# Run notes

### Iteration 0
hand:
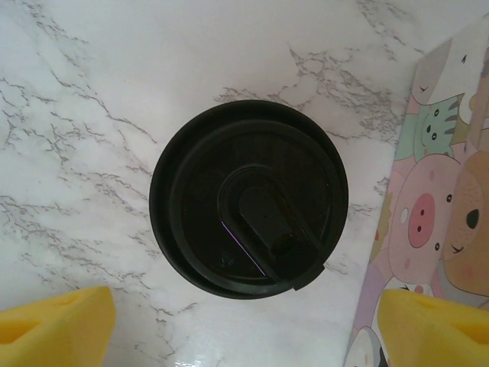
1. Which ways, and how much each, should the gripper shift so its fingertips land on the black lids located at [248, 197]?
right 0.1 cm, up 1.8 cm and forward 3.7 cm

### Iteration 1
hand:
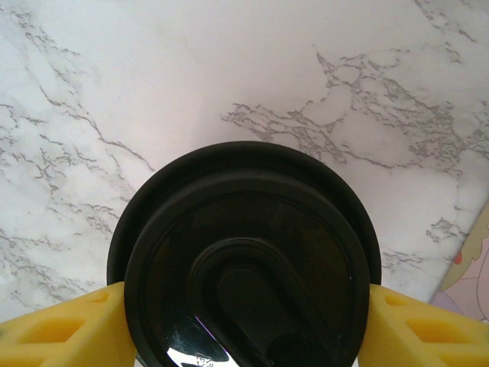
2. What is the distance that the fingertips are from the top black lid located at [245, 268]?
2.0 cm

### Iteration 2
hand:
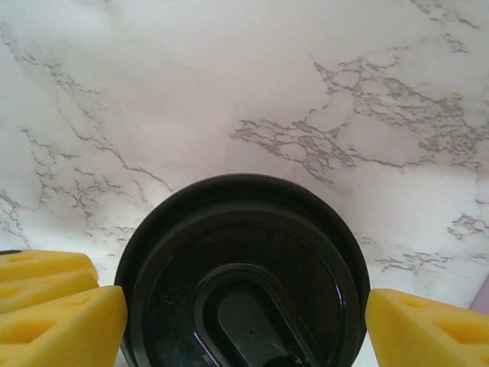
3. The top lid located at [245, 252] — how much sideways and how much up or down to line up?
left 0.1 cm and up 0.8 cm

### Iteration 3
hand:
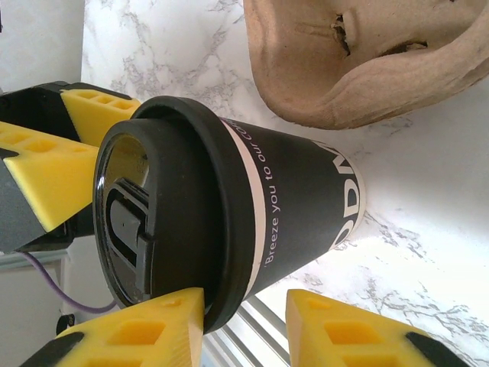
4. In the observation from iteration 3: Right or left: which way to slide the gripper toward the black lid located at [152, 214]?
left

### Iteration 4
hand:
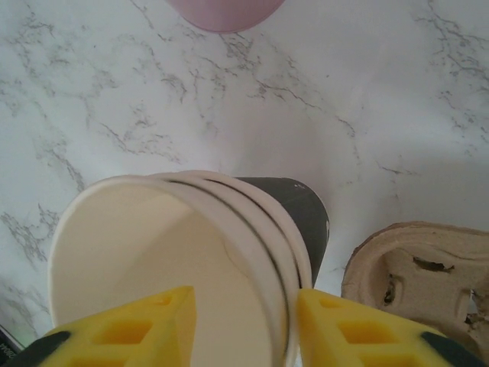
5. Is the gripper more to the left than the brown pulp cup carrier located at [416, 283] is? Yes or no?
yes
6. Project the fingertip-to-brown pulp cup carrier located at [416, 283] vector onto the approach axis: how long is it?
7.7 cm

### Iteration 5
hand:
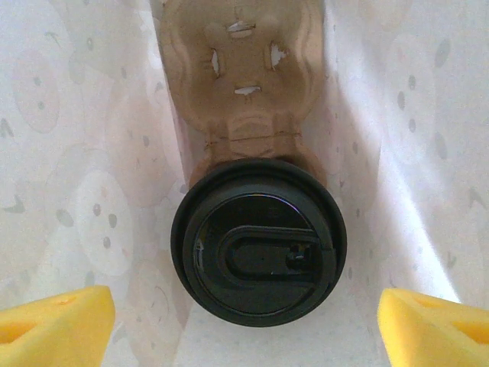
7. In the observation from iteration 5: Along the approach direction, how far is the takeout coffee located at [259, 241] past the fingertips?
4.4 cm
